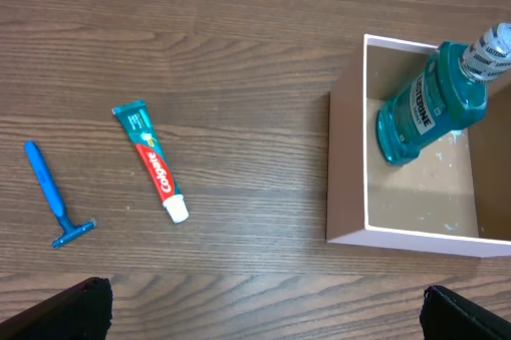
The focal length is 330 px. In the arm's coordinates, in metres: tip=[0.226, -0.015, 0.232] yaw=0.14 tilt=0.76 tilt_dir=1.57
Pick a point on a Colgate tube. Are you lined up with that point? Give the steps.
Colgate tube: pixel (151, 161)
Going straight down, the gripper lands at: (229, 284)
Error right in the picture ~ -0.084 m
Error up in the picture ~ 0.116 m
Picture right, in the arm's axes = (cos(yaw), sin(yaw)) = (cos(0.14), sin(0.14)) = (0.990, 0.140)
Picture up, in the arm's axes = (-sin(yaw), cos(yaw)) = (-0.140, 0.990)
Move = error right * picture right + error up * picture up = -0.084 * (0.990, 0.140) + 0.116 * (-0.140, 0.990) = (-0.099, 0.103) m
New position = tip + move = (0.226, -0.015) + (-0.099, 0.103) = (0.127, 0.088) m
Length of the move = sqrt((-0.099)**2 + 0.103**2) = 0.143 m
Lined up (within 0.02 m)? 0.143 >= 0.02, so no
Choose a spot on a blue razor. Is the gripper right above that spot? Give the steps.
Blue razor: pixel (48, 191)
Going straight down, the gripper lands at: (229, 284)
Error right in the picture ~ -0.177 m
Error up in the picture ~ 0.083 m
Picture right, in the arm's axes = (cos(yaw), sin(yaw)) = (cos(0.14), sin(0.14)) = (0.990, 0.140)
Picture up, in the arm's axes = (-sin(yaw), cos(yaw)) = (-0.140, 0.990)
Move = error right * picture right + error up * picture up = -0.177 * (0.990, 0.140) + 0.083 * (-0.140, 0.990) = (-0.187, 0.057) m
New position = tip + move = (0.226, -0.015) + (-0.187, 0.057) = (0.039, 0.042) m
Length of the move = sqrt((-0.187)**2 + 0.057**2) = 0.195 m
Lined up (within 0.02 m)? 0.195 >= 0.02, so no
